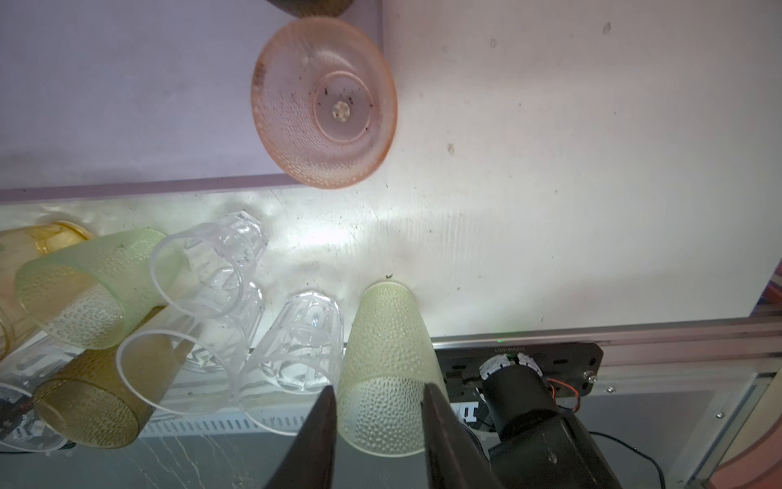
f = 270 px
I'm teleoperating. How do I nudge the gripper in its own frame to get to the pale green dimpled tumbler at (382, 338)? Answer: right 0.1 cm; down 5.7 cm; forward 8.5 cm
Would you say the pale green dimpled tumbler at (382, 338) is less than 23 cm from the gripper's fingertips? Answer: yes
